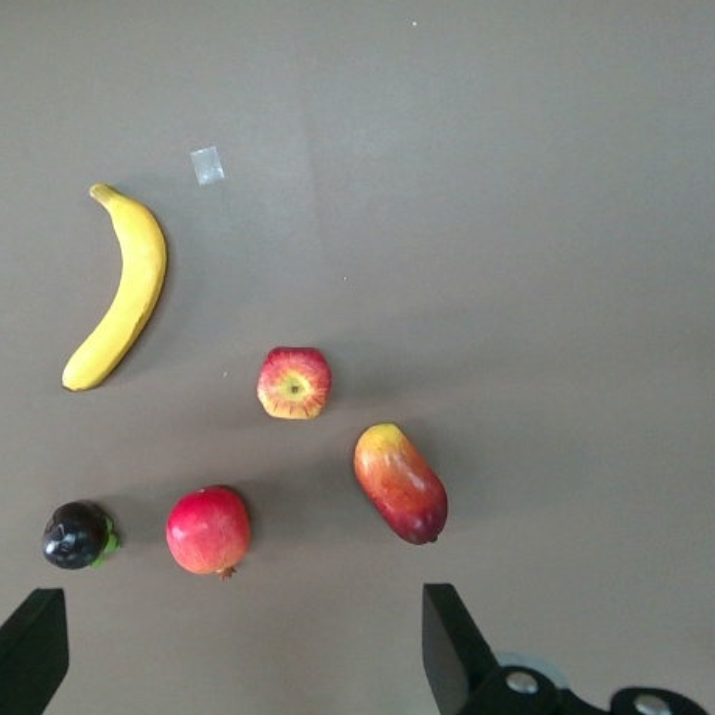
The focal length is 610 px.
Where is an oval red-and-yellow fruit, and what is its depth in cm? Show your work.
Pixel: (398, 480)
Endpoints: (363, 434), (439, 535)
Apparent size = √((439 − 363)² + (535 − 434)²) = 126 px
Actual size ≈ 11.6 cm
Depth = focal length × actual size ÷ apparent size = 610 × 11.6 ÷ 126 = 56.2 cm
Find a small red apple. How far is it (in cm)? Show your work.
Pixel: (293, 380)
Endpoints: (257, 383), (331, 383)
Apparent size = 331 − 257 = 74 px
Actual size ≈ 6.3 cm
Depth = focal length × actual size ÷ apparent size = 610 × 6.3 ÷ 74 = 51.9 cm
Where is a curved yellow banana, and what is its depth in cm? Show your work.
Pixel: (97, 357)
Endpoints: (105, 377), (132, 200)
Apparent size = √((132 − 105)² + (377 − 200)²) = 179 px
Actual size ≈ 16.1 cm
Depth = focal length × actual size ÷ apparent size = 610 × 16.1 ÷ 179 = 54.9 cm
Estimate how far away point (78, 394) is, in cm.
58.7
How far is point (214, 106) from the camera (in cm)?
53.3
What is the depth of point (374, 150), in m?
0.54
